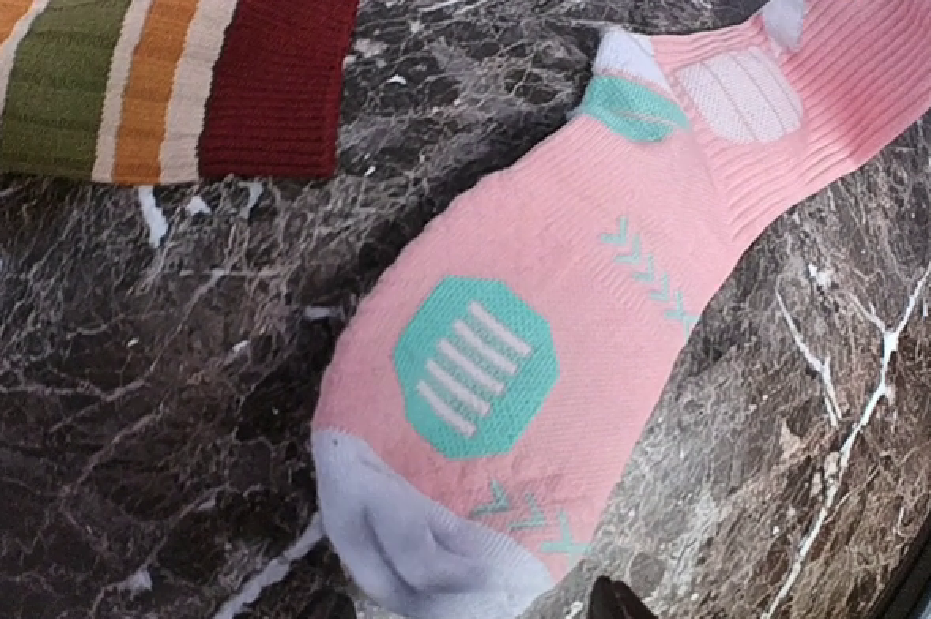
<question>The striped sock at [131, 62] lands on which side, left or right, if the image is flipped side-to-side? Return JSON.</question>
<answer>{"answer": "right"}</answer>
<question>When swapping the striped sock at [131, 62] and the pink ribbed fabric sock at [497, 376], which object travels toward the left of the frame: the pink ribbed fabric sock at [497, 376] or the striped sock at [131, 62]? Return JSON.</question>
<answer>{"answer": "the pink ribbed fabric sock"}</answer>
